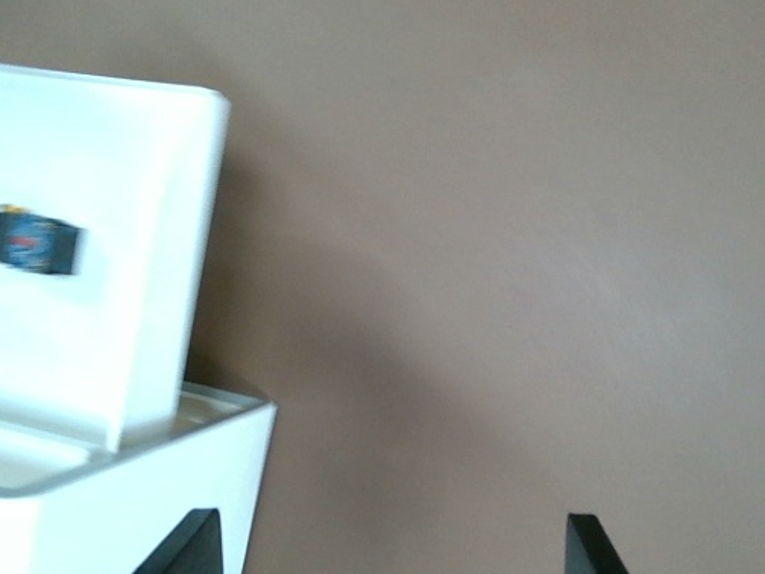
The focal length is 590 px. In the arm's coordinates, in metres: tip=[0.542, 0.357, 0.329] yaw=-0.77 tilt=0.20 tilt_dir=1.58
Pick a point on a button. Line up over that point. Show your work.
Button: pixel (17, 237)
Where the gripper would land: (477, 392)
Error right in the image ~ -0.272 m
Error up in the image ~ 0.115 m
Image right, in the arm's axes = (cos(yaw), sin(yaw)) = (cos(-0.77), sin(-0.77)) = (0.718, -0.696)
Image up, in the arm's axes = (-sin(yaw), cos(yaw)) = (0.696, 0.718)
Move = error right * image right + error up * image up = -0.272 * (0.718, -0.696) + 0.115 * (0.696, 0.718) = (-0.115, 0.272) m
Target = tip + move = (0.542, 0.357) + (-0.115, 0.272) = (0.427, 0.629) m
Distance to move = sqrt((-0.115)**2 + 0.272**2) = 0.295 m
Already lined up (within 0.02 m)? 0.295 >= 0.02, so no
